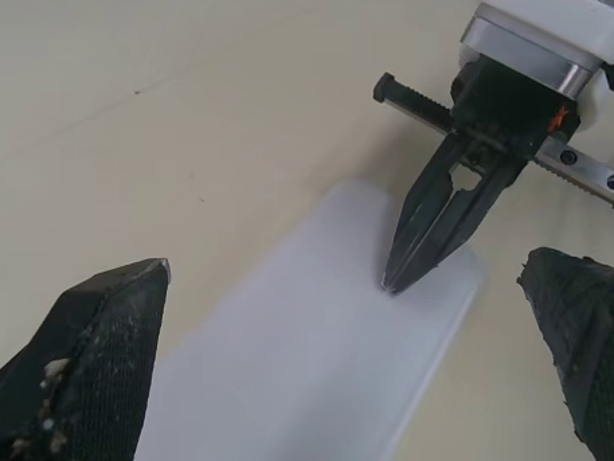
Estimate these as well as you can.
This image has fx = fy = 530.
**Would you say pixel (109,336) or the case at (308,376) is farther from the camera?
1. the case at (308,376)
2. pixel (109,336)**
1

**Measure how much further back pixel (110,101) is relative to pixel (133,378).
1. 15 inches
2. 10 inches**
2

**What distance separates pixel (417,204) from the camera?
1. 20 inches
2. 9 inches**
2

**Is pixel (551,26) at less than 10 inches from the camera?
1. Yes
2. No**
1

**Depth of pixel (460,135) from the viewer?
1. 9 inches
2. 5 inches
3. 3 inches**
1

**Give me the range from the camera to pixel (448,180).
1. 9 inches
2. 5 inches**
1

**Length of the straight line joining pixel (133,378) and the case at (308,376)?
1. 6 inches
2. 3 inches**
1

